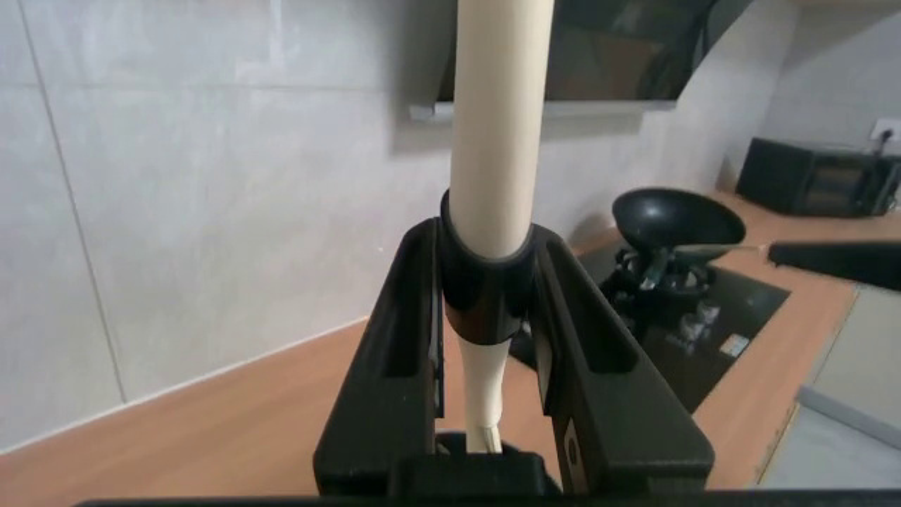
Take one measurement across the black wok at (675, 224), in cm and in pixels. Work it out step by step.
Actual span ~ 25.7 cm
Edges: (613, 211), (742, 239)
Apparent span = sqrt((742 - 613)**2 + (239 - 211)**2) = 132 px
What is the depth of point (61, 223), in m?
0.455
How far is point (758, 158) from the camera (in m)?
1.459
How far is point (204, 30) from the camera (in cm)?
48.0
